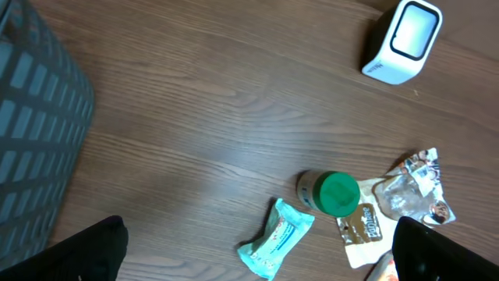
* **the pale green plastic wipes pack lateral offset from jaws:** Right 1.8 cm
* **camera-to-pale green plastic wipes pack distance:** 38.5 cm
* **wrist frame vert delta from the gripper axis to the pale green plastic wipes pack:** Down 25.2 cm
